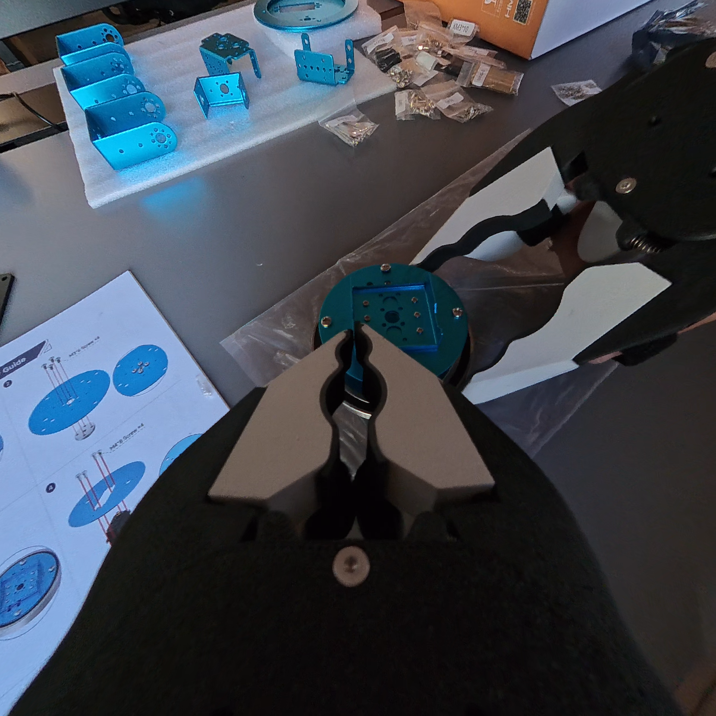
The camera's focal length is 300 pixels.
Which has the larger depth value, pixel (62,446) or pixel (124,116)?
Answer: pixel (124,116)
In terms of depth, which comes first from the camera: pixel (0,62) or pixel (172,518)?
Answer: pixel (172,518)
Going by depth from the camera, is pixel (379,419) the nearer one relative to pixel (641,541)? True or false?
Answer: true
Roughly how far is pixel (641,541) from pixel (379,419) in the actual scene?
Answer: around 6.3 in
How far do you reckon pixel (62,446) is from pixel (0,62)?
Answer: around 90.6 in
What's the as-the-crow-flies distance from pixel (172,518) to pixel (124,116)?
Answer: around 15.6 in
